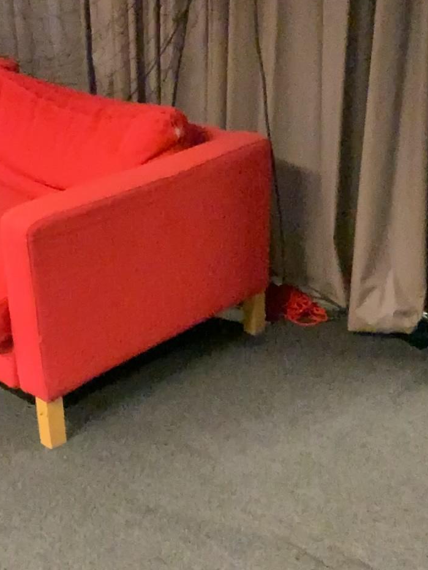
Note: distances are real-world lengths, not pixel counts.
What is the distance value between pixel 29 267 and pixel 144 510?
0.63 metres

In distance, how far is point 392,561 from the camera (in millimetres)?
2141

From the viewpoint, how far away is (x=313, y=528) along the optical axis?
88.3 inches

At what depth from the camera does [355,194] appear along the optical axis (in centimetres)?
296

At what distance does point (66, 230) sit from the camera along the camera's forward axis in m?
2.38

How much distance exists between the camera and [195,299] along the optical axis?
9.13ft

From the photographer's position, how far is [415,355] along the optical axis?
297 cm

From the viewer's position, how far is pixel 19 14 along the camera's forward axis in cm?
379

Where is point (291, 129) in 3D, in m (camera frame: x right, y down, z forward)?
(0.24, -0.48, 3.01)

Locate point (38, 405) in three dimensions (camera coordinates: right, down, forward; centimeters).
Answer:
(-45, 31, 250)

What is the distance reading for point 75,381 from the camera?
8.37 feet

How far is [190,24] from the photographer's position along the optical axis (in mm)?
3085

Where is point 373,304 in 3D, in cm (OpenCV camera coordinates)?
(49, 6, 301)

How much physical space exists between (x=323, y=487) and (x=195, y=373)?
0.62 m
